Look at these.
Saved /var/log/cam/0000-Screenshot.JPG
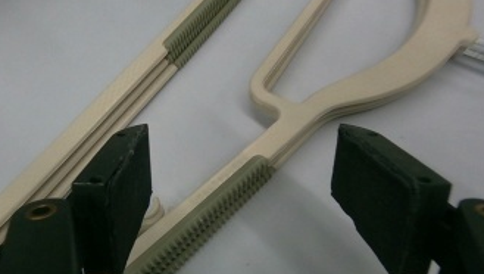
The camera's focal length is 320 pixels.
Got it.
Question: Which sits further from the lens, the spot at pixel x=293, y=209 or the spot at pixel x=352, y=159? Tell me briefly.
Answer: The spot at pixel x=293, y=209 is further away.

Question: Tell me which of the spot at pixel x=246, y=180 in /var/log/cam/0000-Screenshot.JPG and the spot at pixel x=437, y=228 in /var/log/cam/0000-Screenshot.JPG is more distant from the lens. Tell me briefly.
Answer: The spot at pixel x=246, y=180 in /var/log/cam/0000-Screenshot.JPG is further.

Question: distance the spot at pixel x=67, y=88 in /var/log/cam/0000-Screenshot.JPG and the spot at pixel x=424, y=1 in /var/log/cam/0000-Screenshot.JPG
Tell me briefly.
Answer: About 199 mm apart.

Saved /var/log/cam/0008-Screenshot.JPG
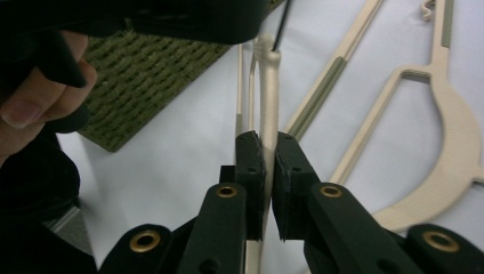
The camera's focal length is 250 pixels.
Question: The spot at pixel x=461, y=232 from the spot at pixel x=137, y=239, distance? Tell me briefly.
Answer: Straight line: 173 mm.

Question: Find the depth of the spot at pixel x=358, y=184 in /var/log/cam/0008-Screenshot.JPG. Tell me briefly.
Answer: 175 mm or so.

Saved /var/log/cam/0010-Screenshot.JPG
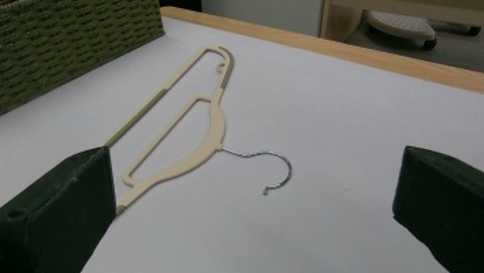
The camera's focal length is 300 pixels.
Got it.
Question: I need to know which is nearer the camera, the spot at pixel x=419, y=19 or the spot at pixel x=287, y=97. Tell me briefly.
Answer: I'd say the spot at pixel x=287, y=97.

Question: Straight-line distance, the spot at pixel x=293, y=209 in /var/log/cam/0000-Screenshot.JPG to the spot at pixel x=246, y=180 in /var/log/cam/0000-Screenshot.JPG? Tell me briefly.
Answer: approx 22 mm

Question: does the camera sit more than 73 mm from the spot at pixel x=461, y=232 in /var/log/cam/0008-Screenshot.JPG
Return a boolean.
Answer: True

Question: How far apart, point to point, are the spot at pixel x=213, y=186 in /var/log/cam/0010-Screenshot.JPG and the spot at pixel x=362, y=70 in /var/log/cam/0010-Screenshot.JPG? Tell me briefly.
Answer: Somewhere around 273 mm.

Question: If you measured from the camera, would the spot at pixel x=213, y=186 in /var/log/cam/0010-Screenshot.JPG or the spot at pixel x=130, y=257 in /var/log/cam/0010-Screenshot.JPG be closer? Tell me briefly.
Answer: the spot at pixel x=130, y=257 in /var/log/cam/0010-Screenshot.JPG

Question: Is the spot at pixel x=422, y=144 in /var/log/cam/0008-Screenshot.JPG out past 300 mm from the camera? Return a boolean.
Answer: False

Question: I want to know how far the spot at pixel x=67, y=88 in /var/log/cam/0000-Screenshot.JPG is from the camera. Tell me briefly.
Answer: About 170 mm.

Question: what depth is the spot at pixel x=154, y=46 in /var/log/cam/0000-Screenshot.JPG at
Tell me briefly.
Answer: Estimated at 178 mm.

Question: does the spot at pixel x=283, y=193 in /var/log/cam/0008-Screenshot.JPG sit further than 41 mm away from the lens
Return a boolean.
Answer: True

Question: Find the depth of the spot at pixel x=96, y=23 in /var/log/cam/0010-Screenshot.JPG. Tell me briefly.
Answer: The spot at pixel x=96, y=23 in /var/log/cam/0010-Screenshot.JPG sits about 433 mm away.

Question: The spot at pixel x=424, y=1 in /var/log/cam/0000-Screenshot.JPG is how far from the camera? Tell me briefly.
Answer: Its depth is about 175 mm.

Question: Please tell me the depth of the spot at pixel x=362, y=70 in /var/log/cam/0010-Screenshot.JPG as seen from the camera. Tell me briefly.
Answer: Looks like 414 mm.

